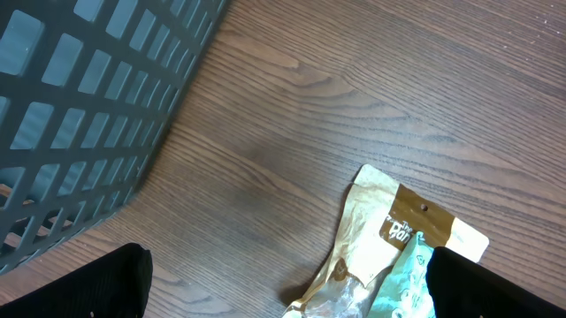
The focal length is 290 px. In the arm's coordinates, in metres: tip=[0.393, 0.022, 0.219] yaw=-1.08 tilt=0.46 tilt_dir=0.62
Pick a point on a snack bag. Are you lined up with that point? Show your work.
Snack bag: pixel (371, 230)
Where the gripper would land: (297, 190)
Gap right in the image ≈ 0.080 m
Gap up in the image ≈ -0.041 m
Image right, in the arm's axes = (cos(yaw), sin(yaw)) = (cos(-1.08), sin(-1.08)) = (0.471, -0.882)
Image up, in the arm's axes = (-sin(yaw), cos(yaw)) = (0.882, 0.471)
Move = gap right * image right + gap up * image up = 0.080 * (0.471, -0.882) + (-0.041) * (0.882, 0.471) = (0.002, -0.090) m
Target = tip + move = (0.393, 0.022) + (0.002, -0.090) = (0.395, -0.068) m
Length of the move = sqrt(0.002^2 + (-0.090)^2) = 0.090 m
Lined up (within 0.02 m)? 0.090 >= 0.02, so no
